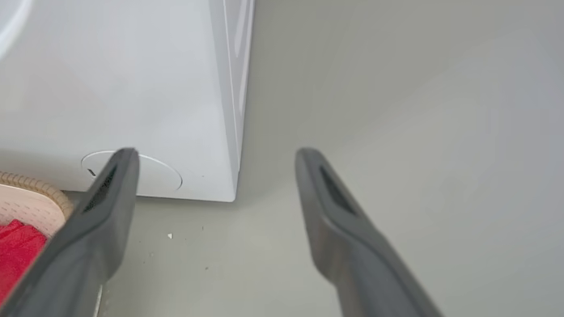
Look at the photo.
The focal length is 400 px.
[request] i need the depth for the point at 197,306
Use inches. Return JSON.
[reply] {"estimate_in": 17.7}
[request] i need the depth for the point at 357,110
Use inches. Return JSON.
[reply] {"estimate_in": 23.7}
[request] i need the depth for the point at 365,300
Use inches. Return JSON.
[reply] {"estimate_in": 3.0}
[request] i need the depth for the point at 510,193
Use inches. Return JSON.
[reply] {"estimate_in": 21.2}
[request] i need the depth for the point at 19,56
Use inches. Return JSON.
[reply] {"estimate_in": 10.5}
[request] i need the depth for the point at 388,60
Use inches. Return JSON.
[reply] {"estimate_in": 25.8}
